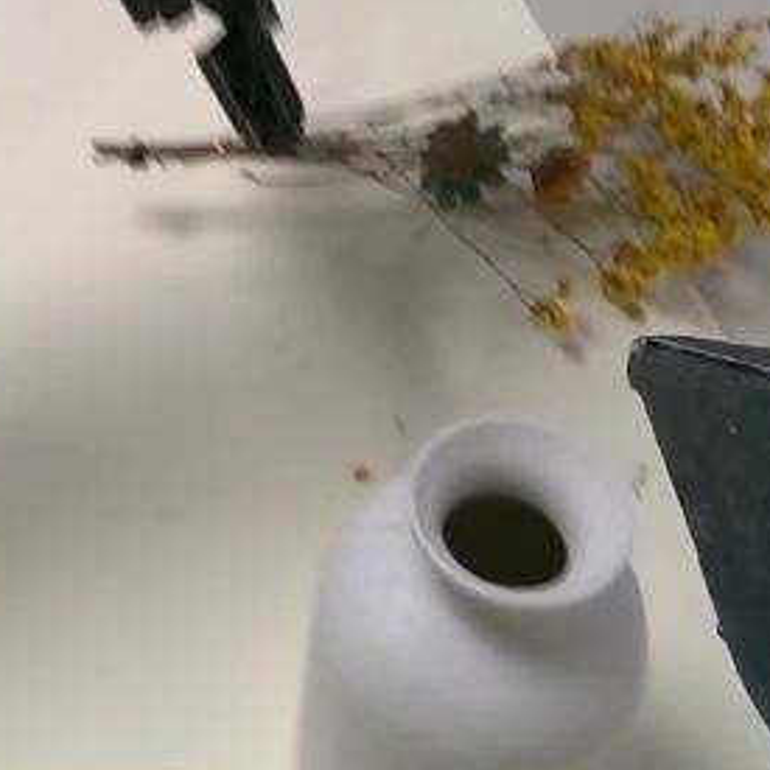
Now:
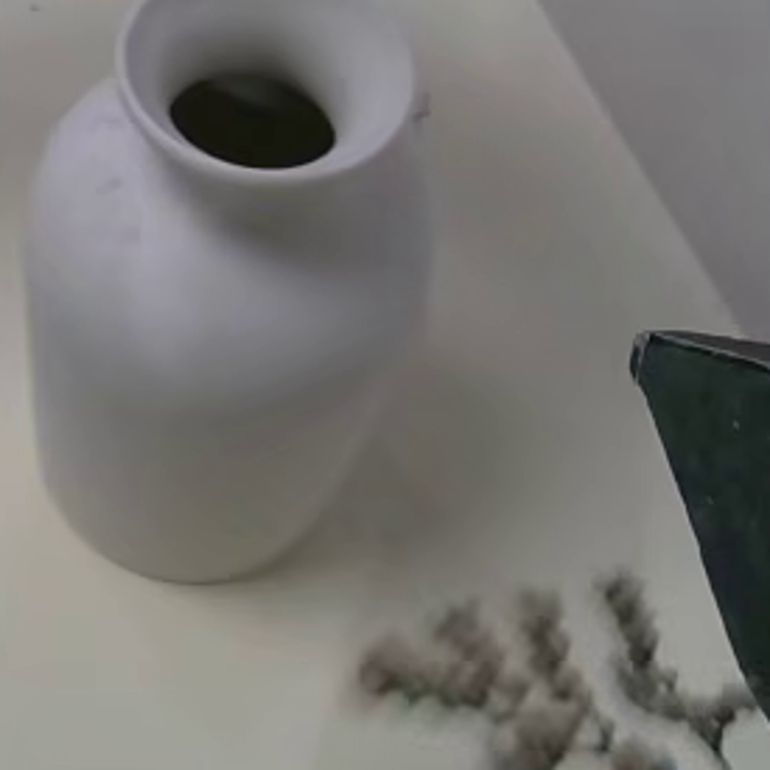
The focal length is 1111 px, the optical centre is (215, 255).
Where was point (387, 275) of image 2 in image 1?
[598, 676]
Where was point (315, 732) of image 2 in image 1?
out of view
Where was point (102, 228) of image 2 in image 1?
[376, 614]
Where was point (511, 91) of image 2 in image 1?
hidden
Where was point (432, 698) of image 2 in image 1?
out of view
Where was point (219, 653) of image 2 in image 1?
out of view
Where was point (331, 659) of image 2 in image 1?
out of view
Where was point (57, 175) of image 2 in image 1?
[342, 565]
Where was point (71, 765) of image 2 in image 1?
out of view
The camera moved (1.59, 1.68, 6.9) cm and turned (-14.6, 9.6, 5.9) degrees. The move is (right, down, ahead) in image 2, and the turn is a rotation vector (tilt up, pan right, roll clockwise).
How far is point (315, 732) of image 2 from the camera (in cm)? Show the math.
In image 1: out of view, so can't triangulate
Estimated depth ~ 26.1 cm
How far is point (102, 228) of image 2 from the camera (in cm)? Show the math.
In image 1: (376, 614)
Lens distortion: small
Corrected for the turn = (376, 614) rotated by (14.6, -9.6, -5.9) degrees = (205, 309)
Parallax in x = 205 - 102 = 103 px
Pixels from centre = 205 - 215 = -10 px
Depth = (focal length * move right - pixels from centre * move ahead) / parallax = (1111 * 1.59 - (-10) * 6.9) / 103 = (1766.49 - (-69)) / 103 = 1835.49 / 103 = 17.8 cm
